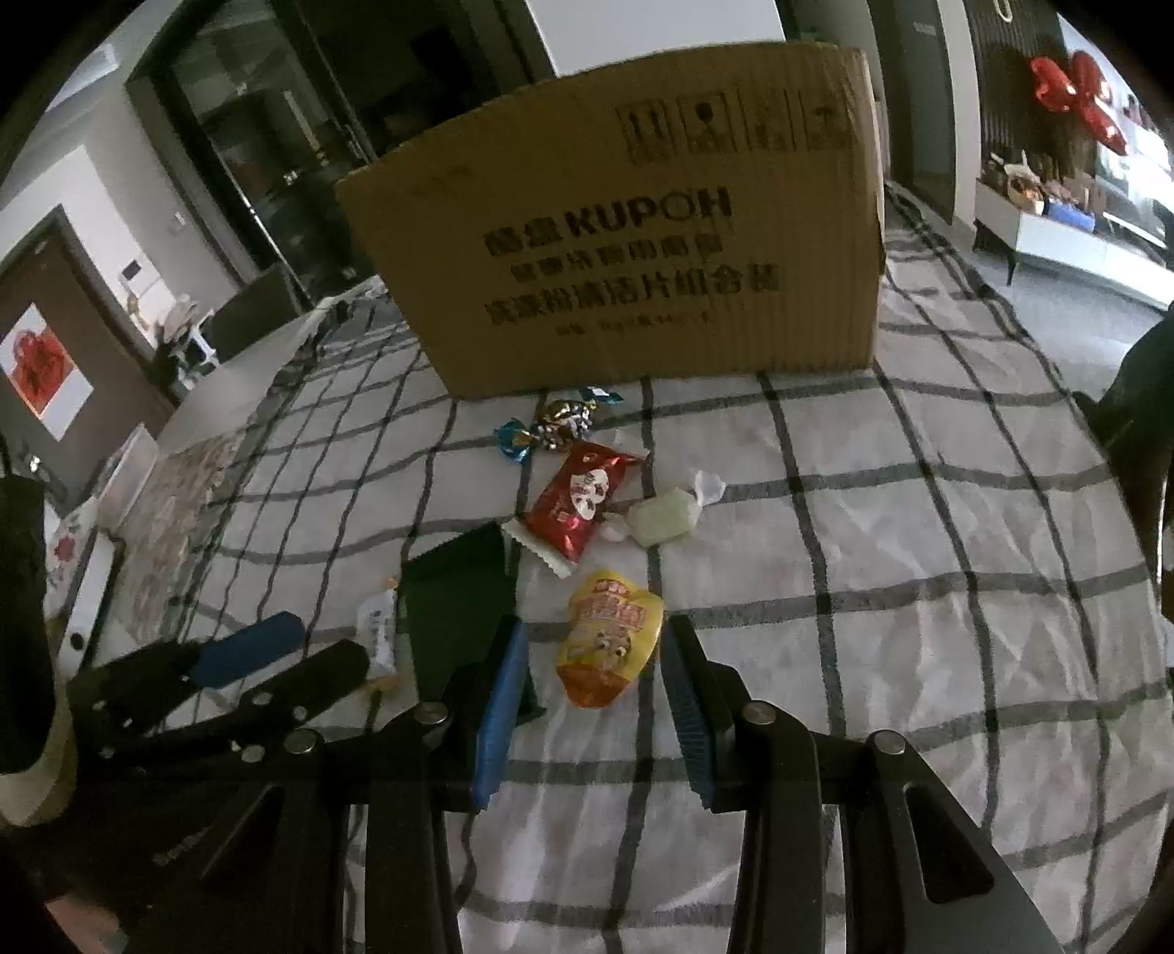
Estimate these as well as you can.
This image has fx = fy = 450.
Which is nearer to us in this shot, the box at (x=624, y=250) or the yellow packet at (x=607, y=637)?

The yellow packet

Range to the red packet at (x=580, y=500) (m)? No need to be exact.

0.17 meters

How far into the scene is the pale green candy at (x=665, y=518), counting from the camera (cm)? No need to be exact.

17 centimeters

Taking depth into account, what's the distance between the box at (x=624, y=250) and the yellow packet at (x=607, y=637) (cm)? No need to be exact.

14 centimeters

